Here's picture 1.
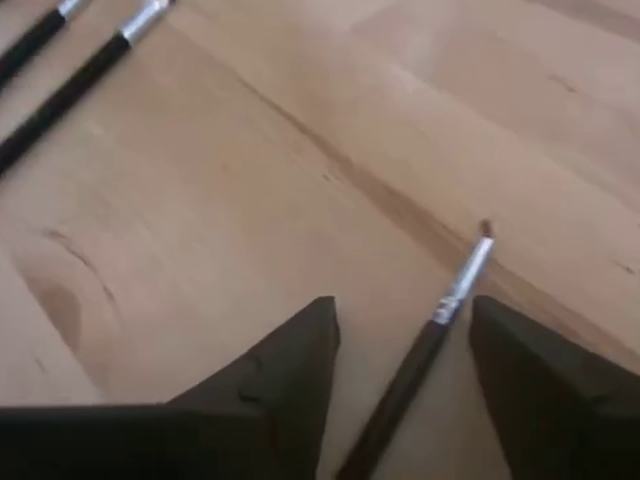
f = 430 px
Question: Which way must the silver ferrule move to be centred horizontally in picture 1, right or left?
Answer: left

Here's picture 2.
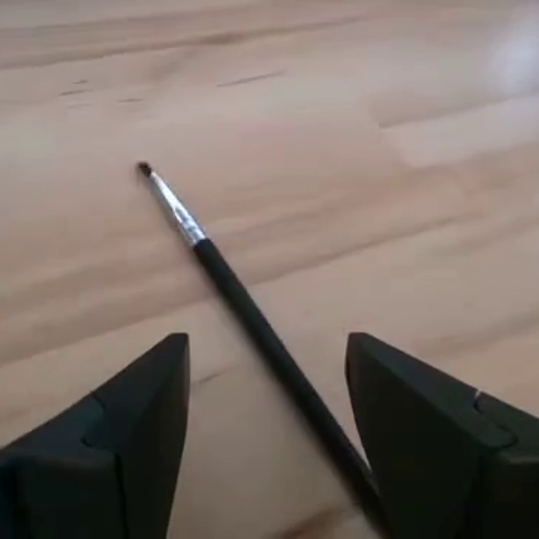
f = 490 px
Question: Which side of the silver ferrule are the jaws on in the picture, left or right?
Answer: right

